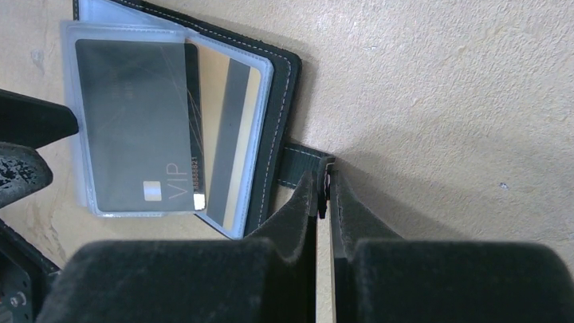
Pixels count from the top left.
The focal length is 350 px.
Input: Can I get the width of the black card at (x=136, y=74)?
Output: 5.2 centimetres
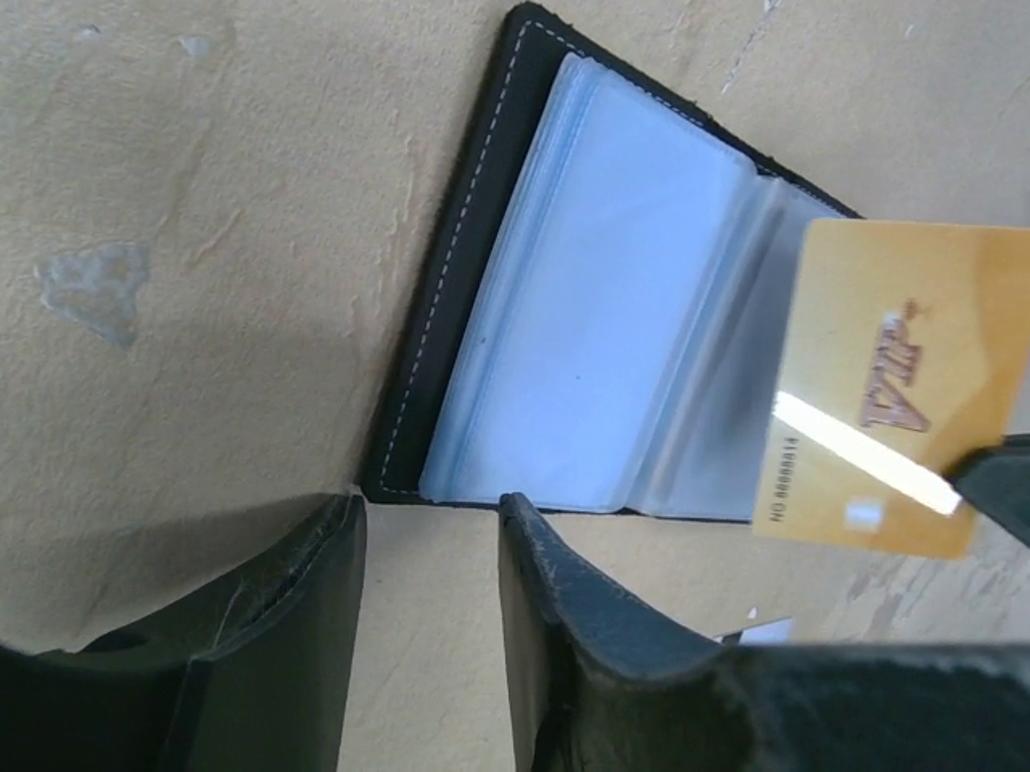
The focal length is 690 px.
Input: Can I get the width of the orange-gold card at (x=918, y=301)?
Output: 5.4 centimetres
